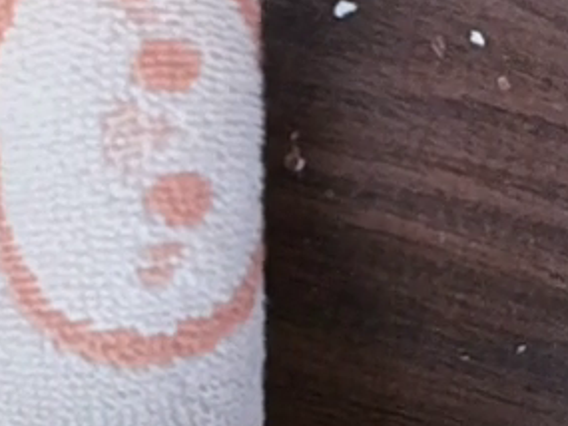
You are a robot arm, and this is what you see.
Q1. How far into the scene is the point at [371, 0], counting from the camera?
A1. ~10 cm

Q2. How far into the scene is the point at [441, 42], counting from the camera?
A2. ~10 cm

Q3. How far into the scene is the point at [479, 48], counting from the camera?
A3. ~10 cm

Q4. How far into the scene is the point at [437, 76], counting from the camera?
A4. ~10 cm

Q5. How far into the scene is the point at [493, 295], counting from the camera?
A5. ~10 cm

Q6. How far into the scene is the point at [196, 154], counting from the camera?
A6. ~8 cm

